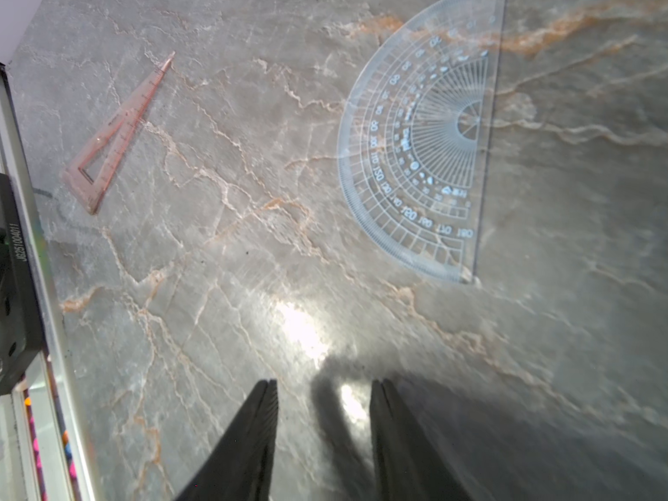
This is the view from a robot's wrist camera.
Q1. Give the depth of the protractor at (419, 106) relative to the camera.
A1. 0.112 m

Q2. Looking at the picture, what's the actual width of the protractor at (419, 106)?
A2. 0.056 m

